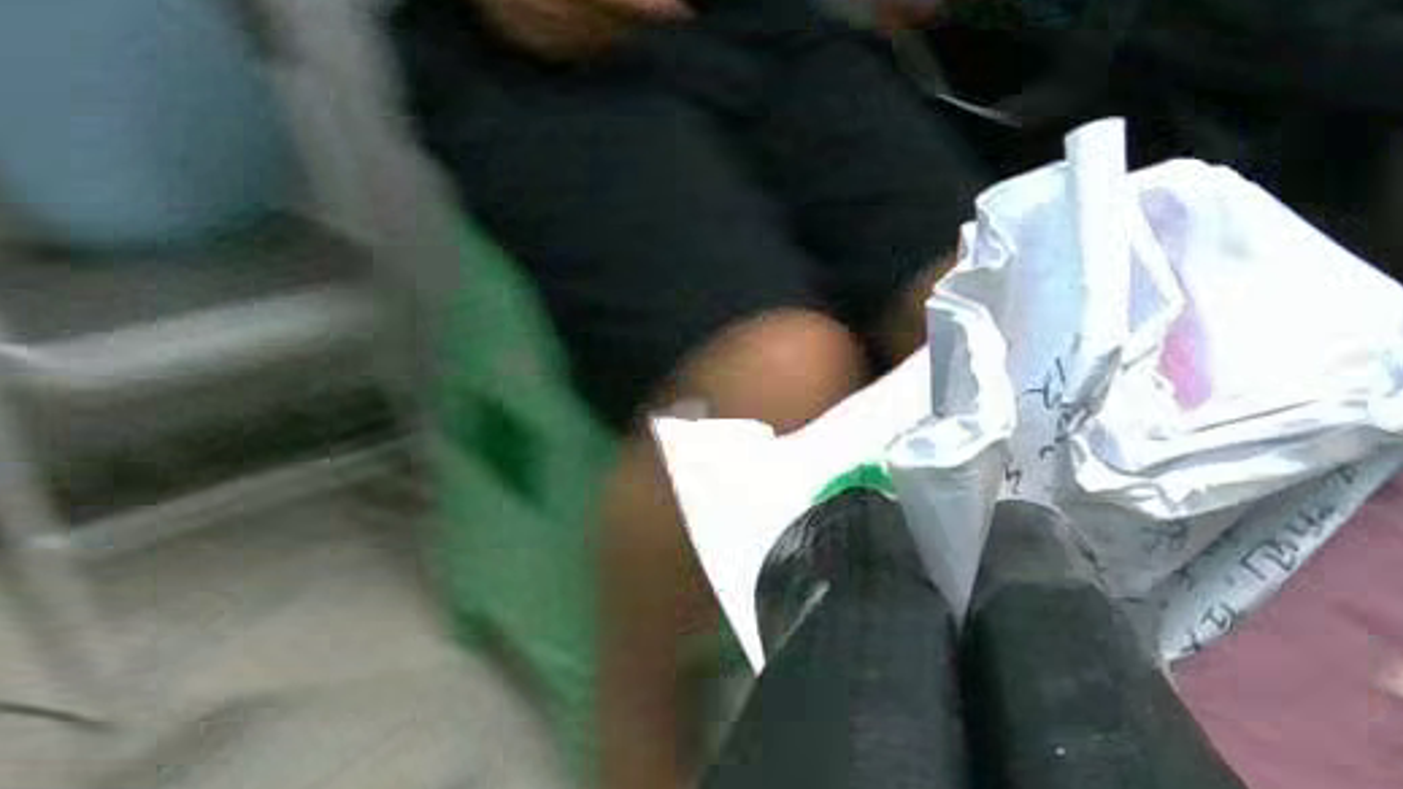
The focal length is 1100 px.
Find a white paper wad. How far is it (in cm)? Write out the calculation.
Position in the image: (1158, 358)
Edge pixels: (943, 281), (1201, 648)
Size in the image = √((1201 − 943)² + (648 − 281)²) = 449 px
True size ≈ 4.9 cm
Depth = focal length × true size / size in the image = 1100 × 4.9 / 449 = 12.0 cm
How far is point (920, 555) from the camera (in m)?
0.080
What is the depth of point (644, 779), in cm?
91.3
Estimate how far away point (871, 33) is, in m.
0.902
